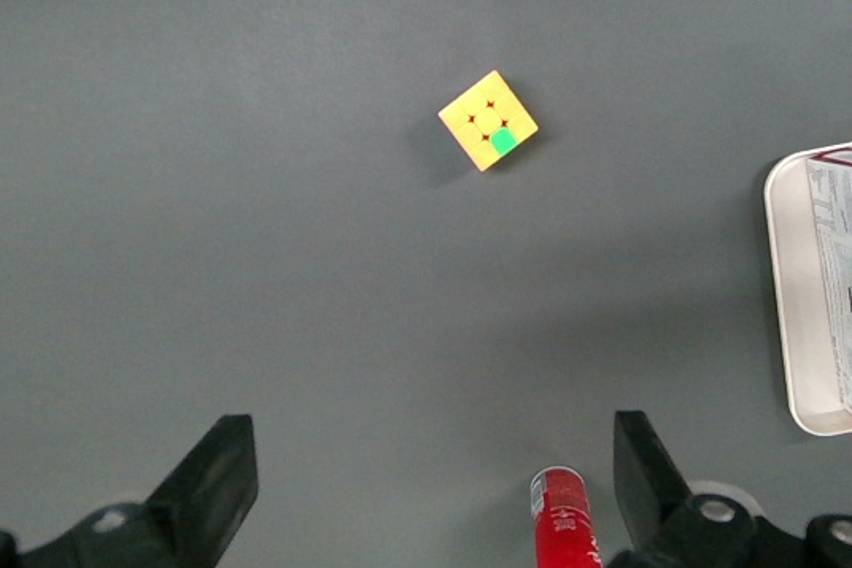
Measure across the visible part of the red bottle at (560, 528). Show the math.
Actual size ≈ 4.7 cm
Edges: (535, 531), (591, 525)
Size in pixels = √((591 − 535)² + (531 − 525)²) = 56 px
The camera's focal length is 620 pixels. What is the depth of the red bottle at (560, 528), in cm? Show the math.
Depth = focal length × actual size / size in pixels = 620 × 4.7 / 56 = 52.0 cm
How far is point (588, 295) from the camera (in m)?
0.55
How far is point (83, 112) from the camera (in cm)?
52.0
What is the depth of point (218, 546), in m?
0.13
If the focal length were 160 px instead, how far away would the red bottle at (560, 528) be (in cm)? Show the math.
Depth = focal length × actual size / size in pixels = 160 × 4.7 / 56 = 13.4 cm
